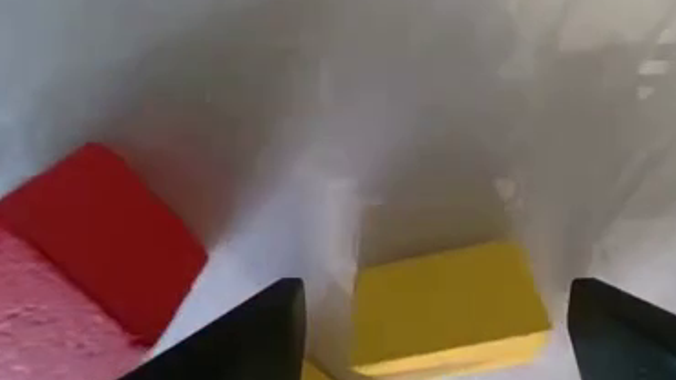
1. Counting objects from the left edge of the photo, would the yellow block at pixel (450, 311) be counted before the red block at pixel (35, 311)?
No.
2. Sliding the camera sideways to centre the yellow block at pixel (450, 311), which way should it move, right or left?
Right.
